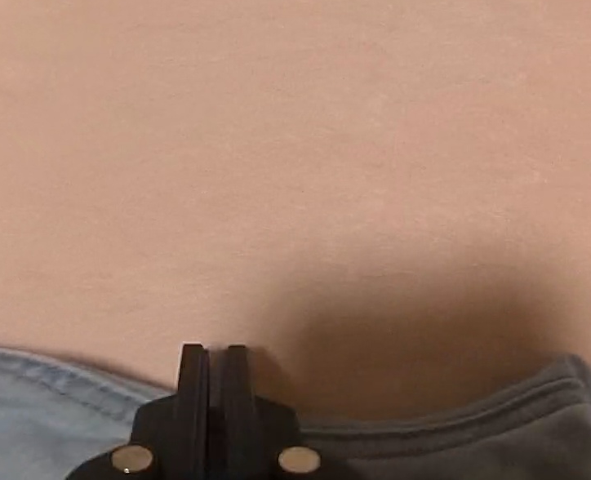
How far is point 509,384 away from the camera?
4.57 inches

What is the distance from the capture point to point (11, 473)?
116mm

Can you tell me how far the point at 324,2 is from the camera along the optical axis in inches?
6.92

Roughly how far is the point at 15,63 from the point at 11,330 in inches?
5.29

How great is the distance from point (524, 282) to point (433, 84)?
0.069m

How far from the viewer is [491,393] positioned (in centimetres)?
11.8

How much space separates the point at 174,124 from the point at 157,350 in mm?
78

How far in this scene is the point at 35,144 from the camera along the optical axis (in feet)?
0.588

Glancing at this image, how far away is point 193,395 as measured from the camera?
98 mm

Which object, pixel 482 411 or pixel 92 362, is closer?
pixel 482 411

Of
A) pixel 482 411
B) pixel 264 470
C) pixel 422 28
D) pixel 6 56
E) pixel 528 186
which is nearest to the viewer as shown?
pixel 264 470

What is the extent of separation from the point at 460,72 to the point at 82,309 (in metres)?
0.145

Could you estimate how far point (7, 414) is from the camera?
0.383 feet

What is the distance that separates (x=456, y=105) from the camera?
0.149 metres

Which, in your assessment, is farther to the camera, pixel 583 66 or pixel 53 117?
pixel 53 117

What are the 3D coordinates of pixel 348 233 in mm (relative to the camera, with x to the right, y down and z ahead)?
(15, -2, 141)

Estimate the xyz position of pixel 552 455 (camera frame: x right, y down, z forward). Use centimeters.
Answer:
(6.5, 5.2, 10.3)

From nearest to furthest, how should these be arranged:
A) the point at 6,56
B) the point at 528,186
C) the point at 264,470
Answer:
the point at 264,470, the point at 528,186, the point at 6,56

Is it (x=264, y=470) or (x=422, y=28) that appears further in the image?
(x=422, y=28)

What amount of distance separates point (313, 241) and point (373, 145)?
3.5 cm

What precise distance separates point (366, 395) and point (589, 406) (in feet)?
0.196

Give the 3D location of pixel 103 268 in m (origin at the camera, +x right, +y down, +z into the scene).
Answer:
(-0.061, 0.009, 0.152)

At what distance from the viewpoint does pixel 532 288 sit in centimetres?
12.5
